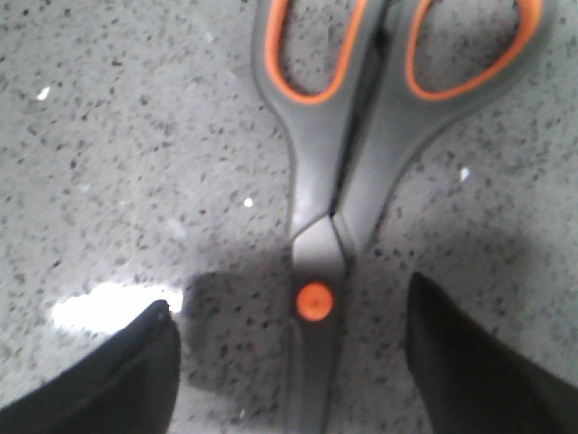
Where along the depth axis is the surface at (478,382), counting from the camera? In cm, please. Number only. 7.8
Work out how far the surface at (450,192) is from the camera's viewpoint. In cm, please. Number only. 12.9
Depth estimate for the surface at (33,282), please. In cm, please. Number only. 13.5
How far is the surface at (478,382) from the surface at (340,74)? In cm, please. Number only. 8.0
